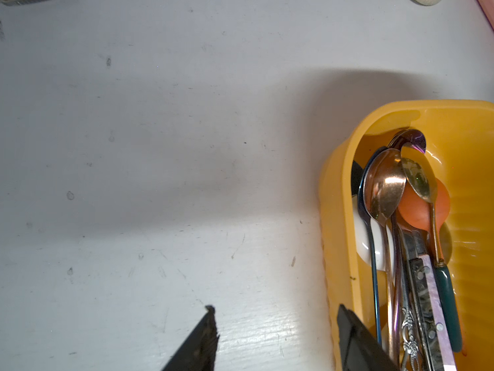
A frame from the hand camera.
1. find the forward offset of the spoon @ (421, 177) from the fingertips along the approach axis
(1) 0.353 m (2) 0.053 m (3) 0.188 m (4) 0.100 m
4
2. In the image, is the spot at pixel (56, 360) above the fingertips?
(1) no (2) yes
1
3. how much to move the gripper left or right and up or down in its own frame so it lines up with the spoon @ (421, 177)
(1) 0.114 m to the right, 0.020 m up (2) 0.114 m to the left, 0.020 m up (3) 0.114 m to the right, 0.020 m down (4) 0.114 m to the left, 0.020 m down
1
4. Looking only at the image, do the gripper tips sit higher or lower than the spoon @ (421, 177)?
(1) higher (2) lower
2
